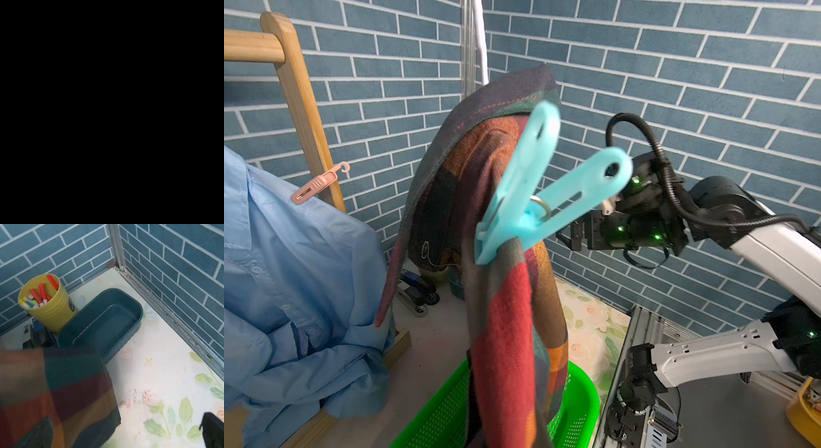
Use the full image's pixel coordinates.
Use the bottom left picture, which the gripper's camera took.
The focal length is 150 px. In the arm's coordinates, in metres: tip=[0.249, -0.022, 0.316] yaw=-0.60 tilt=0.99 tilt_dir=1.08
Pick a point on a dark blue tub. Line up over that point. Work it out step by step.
Dark blue tub: at (105, 324)
Going straight down, the gripper lands at: (147, 425)
Gap right in the image ≈ -0.123 m
Gap up in the image ≈ 0.278 m
Image right, in the arm's axes = (cos(yaw), sin(yaw)) = (cos(-0.60), sin(-0.60)) = (0.825, -0.565)
Image up, in the arm's axes = (-sin(yaw), cos(yaw)) = (0.565, 0.825)
Move = gap right · image right + gap up · image up = -0.123 · (0.825, -0.565) + 0.278 · (0.565, 0.825) = (0.056, 0.299) m
Goal = tip + move = (0.249, -0.022) + (0.056, 0.299) = (0.305, 0.277) m
Distance to move = √(0.056² + 0.299²) = 0.304 m
Lined up before the move (within 0.02 m)? 0.304 ≥ 0.02, so no
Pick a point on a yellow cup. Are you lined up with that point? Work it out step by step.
Yellow cup: at (48, 307)
Going straight down, the gripper lands at: (147, 425)
Gap right in the image ≈ -0.234 m
Gap up in the image ≈ 0.246 m
Image right, in the arm's axes = (cos(yaw), sin(yaw)) = (cos(-0.60), sin(-0.60)) = (0.825, -0.565)
Image up, in the arm's axes = (-sin(yaw), cos(yaw)) = (0.565, 0.825)
Move = gap right · image right + gap up · image up = -0.234 · (0.825, -0.565) + 0.246 · (0.565, 0.825) = (-0.054, 0.335) m
Goal = tip + move = (0.249, -0.022) + (-0.054, 0.335) = (0.195, 0.313) m
Distance to move = √((-0.054)² + 0.335²) = 0.339 m
Lined up (within 0.02 m)? 0.339 ≥ 0.02, so no
